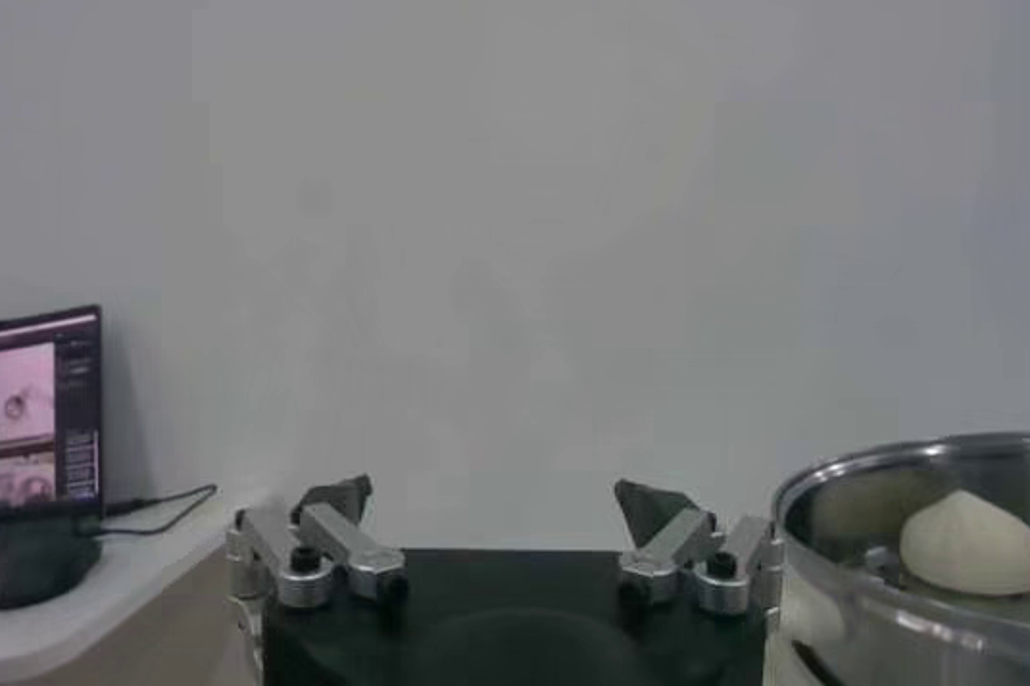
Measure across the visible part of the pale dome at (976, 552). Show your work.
Real size ≈ 6.2 cm
Endpoints: (957, 591), (999, 507)
Size in pixels = √((999 - 957)² + (591 - 507)²) = 94 px
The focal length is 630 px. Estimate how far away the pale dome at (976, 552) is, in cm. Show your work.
Distance = focal length · real size / size in pixels = 630 · 6.2 / 94 = 41.6 cm
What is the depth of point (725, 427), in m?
0.670
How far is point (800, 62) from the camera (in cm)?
64.2
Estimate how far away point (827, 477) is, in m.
0.453
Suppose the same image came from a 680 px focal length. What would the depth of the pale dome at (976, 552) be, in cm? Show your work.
Distance = focal length · real size / size in pixels = 680 · 6.2 / 94 = 44.9 cm
